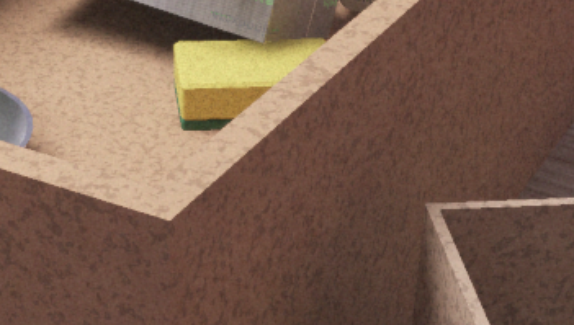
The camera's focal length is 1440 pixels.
The camera depth at the surface at (520,180) is 28.8 inches.
The 3D distance between the surface at (381,10) and the surface at (22,134) comes to 10.6 inches.
Seen from the camera, the surface at (216,255) lies at a depth of 16.3 inches.
Out of the surface at (22,134) and the surface at (267,173), closest to the camera is the surface at (267,173).
The depth of the surface at (313,124) is 17.9 inches.
The photo places the surface at (381,10) at a depth of 20.0 inches.
From the surface at (216,255) to the surface at (79,4) it is 20.9 inches.
